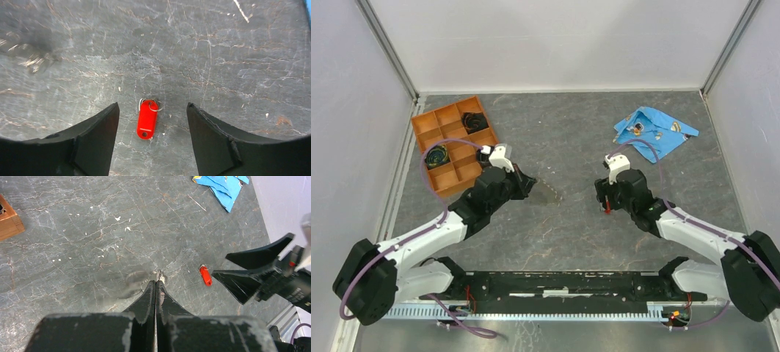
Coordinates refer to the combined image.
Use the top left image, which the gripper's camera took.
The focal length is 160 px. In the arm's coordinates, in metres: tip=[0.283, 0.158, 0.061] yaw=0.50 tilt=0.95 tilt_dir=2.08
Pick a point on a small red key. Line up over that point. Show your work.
Small red key: at (147, 119)
Going straight down, the gripper lands at: (153, 104)
Error right in the picture ≈ -0.006 m
Error up in the picture ≈ -0.017 m
Picture right, in the arm's axes = (cos(yaw), sin(yaw)) = (cos(0.50), sin(0.50)) = (0.878, 0.479)
Picture up, in the arm's axes = (-sin(yaw), cos(yaw)) = (-0.479, 0.878)
Move = error right * picture right + error up * picture up = -0.006 * (0.878, 0.479) + (-0.017) * (-0.479, 0.878) = (0.003, -0.018) m
New position = tip + move = (0.283, 0.158) + (0.003, -0.018) = (0.286, 0.140) m
Distance to move = sqrt(0.003^2 + (-0.018)^2) = 0.018 m
Lined up already (within 0.02 m)? 0.018 < 0.02, so yes
